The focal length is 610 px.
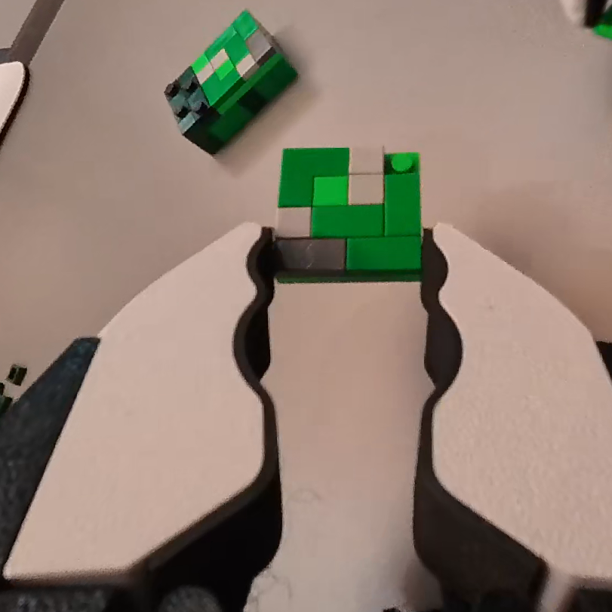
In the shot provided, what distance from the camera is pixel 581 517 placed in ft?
0.222

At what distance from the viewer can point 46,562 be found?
0.066 meters

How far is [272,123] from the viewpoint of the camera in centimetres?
23.1

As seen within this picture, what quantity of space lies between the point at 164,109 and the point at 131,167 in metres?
0.031

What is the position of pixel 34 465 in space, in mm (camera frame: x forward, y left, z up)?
(77, 32, -19)

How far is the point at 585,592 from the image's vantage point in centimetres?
6.2

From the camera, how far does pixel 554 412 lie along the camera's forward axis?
0.264ft

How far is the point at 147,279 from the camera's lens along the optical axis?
0.246m

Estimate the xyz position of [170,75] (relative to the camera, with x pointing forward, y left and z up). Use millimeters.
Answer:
(290, 64, 111)

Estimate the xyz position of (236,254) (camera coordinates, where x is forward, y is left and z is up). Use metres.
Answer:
(0.115, 0.013, 0.010)

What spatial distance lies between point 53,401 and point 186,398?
0.018m

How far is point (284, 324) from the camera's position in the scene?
0.194 m

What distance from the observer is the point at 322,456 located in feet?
0.557

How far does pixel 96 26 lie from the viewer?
360mm
